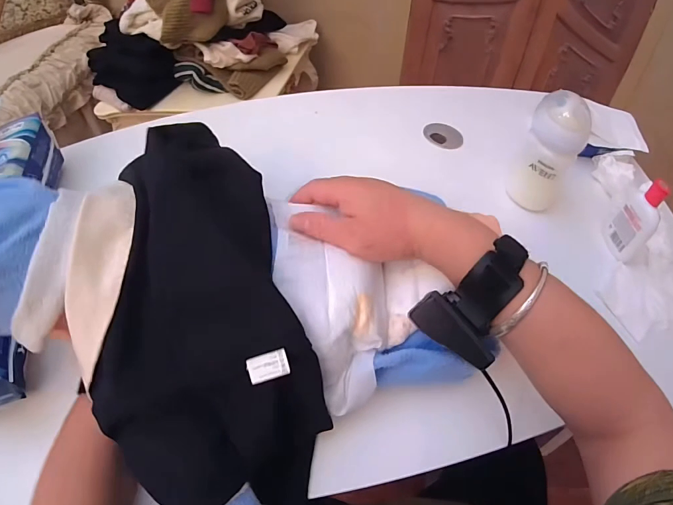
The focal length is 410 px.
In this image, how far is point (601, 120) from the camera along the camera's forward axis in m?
0.574

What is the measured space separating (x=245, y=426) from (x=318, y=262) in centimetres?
12.6

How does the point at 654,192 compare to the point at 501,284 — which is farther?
the point at 654,192

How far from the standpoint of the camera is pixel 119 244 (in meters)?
0.237

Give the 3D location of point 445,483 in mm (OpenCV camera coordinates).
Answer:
(171, 340, 529)

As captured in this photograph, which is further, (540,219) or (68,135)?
(68,135)

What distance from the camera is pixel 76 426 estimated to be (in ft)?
0.790

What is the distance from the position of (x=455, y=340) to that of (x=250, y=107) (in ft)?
1.585

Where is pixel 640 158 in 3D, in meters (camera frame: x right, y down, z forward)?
(1.307, -0.471, 1.380)

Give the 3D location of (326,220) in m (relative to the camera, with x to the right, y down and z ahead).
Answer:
(-0.007, -0.025, 0.317)

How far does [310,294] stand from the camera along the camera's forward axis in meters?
0.280

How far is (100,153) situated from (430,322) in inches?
20.87

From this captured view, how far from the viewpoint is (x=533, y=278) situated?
0.258 m

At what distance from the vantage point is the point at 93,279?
0.222m

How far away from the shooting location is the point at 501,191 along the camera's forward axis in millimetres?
524

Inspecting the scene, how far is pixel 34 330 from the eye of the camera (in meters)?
0.223

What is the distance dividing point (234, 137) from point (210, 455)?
48.6 cm

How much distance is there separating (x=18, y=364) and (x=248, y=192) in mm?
287

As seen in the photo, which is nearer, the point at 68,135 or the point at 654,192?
the point at 654,192

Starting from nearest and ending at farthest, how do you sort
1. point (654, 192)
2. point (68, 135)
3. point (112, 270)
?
point (112, 270) < point (654, 192) < point (68, 135)

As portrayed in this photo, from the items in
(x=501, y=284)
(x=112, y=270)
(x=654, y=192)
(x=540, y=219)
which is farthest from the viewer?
(x=540, y=219)

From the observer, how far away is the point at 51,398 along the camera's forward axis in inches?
12.97

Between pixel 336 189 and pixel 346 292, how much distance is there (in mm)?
85
